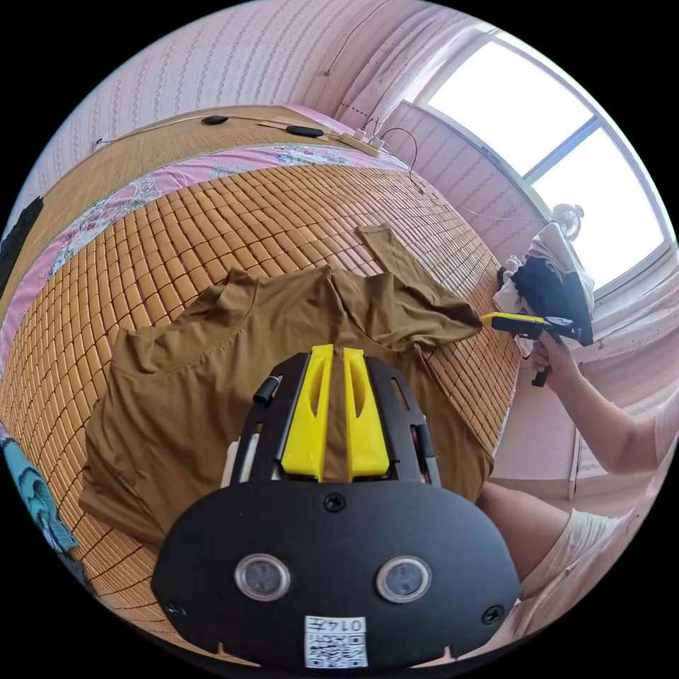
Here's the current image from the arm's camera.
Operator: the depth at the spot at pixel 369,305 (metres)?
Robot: 0.298
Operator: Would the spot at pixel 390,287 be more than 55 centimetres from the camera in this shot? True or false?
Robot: False
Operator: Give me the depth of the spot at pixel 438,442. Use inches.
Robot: 10.8
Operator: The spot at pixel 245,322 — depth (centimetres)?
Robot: 21.7
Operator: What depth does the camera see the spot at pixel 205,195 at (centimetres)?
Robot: 25.6
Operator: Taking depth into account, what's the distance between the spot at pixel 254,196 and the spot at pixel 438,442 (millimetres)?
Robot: 546
